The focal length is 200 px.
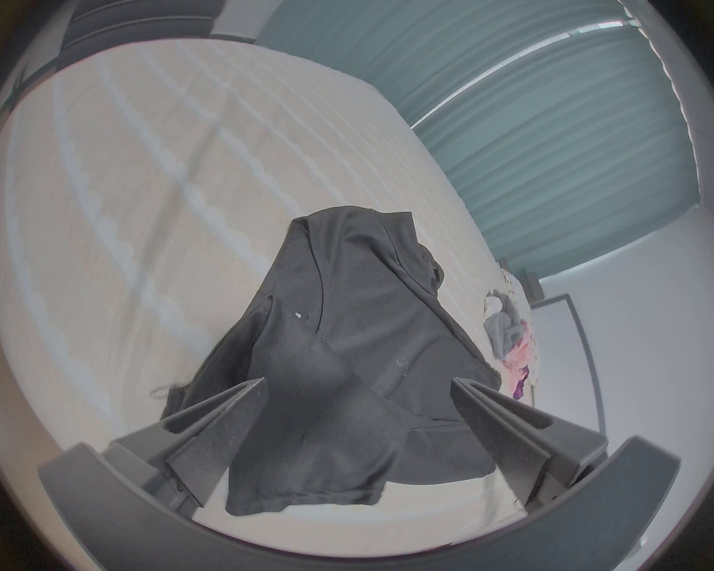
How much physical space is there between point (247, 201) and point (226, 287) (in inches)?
3.41

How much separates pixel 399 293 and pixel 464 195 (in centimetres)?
145.8

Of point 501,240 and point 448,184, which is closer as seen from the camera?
point 448,184

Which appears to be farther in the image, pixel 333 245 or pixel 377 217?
pixel 377 217

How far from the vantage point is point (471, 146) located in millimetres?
1076

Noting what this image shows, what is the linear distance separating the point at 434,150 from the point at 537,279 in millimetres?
1414

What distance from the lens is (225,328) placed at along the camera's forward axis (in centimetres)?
12.7

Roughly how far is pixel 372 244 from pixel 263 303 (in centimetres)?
16.3

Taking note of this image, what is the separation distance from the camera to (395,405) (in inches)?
7.97

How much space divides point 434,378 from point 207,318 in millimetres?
290

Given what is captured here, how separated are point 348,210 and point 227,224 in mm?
147

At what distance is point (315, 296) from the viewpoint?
0.608 feet

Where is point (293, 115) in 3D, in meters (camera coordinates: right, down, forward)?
(-0.105, -0.281, 0.260)

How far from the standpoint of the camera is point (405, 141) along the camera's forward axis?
0.677 m

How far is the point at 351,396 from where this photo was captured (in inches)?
6.72

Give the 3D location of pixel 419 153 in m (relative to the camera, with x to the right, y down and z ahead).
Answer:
(0.277, -0.586, 0.769)

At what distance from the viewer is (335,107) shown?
14.75 inches

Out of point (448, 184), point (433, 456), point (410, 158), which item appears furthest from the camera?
point (448, 184)

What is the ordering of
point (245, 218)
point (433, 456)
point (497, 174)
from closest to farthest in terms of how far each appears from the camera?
point (245, 218) < point (433, 456) < point (497, 174)

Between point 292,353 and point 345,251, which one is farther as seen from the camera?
point 345,251

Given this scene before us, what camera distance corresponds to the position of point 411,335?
0.868 feet

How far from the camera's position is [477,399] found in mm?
69

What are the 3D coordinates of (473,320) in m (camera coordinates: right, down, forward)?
(0.300, 0.089, 0.467)
